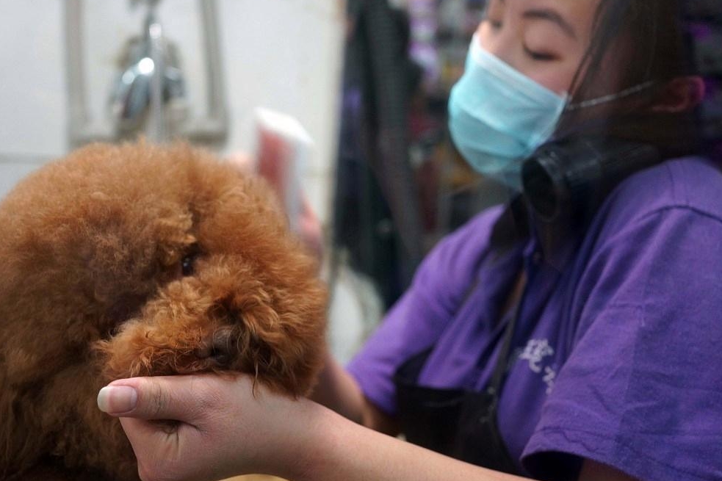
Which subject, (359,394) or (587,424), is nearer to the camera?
(587,424)

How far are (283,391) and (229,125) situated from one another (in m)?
0.95

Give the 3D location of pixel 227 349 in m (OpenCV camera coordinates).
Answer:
(-0.10, 0.08, 0.52)

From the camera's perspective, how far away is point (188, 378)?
50cm

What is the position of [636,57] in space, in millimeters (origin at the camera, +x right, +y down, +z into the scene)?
(272, -181, 713)

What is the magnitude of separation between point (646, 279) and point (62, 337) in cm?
49

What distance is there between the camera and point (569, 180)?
70cm

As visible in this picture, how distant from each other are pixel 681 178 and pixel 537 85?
0.62 feet

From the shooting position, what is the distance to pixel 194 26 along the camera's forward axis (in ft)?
4.45

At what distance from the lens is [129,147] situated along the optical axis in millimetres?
626

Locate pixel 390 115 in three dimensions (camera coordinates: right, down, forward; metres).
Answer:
(0.07, -0.28, 1.62)

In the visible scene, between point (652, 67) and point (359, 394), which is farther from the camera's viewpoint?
point (359, 394)

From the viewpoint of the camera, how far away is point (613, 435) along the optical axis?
0.59 meters

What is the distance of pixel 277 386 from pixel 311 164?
1.13 metres

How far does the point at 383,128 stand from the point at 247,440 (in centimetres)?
119

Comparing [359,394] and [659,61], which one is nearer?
[659,61]

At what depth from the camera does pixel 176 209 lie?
0.57 metres

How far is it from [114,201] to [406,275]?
1163 millimetres

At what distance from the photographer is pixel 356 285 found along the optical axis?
1643 mm

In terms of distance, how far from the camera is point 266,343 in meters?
0.53

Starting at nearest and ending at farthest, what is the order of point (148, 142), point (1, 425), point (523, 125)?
point (1, 425), point (148, 142), point (523, 125)

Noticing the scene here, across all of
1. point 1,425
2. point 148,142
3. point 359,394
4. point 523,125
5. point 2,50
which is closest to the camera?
point 1,425

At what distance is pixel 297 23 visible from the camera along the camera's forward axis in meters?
1.56
